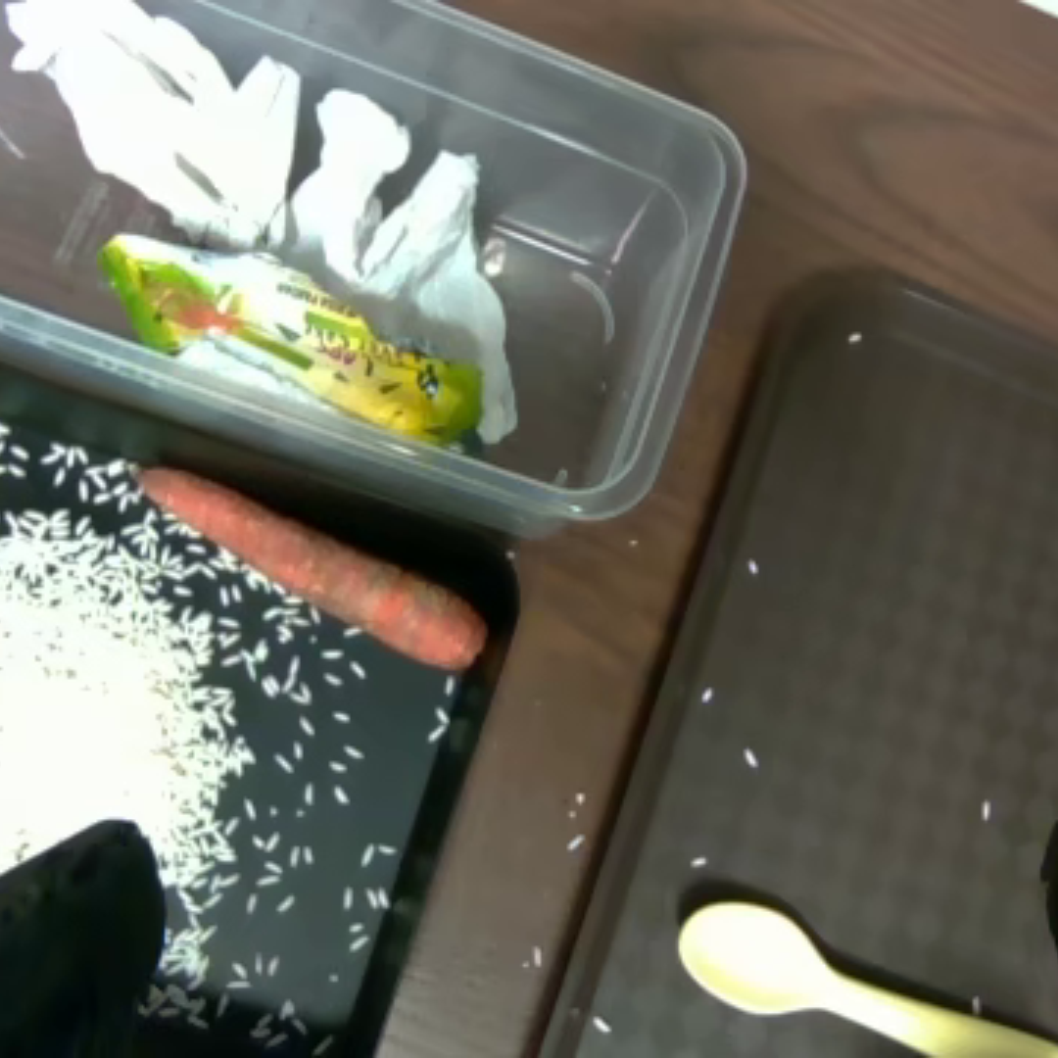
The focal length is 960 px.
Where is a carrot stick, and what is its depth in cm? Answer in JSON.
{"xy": [360, 586], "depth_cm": 31.4}
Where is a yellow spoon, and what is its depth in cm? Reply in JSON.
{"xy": [750, 956], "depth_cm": 32.7}
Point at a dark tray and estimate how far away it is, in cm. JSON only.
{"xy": [1056, 606], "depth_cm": 38.2}
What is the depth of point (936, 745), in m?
0.362
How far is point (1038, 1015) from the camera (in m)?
0.349
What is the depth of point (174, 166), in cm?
33.0
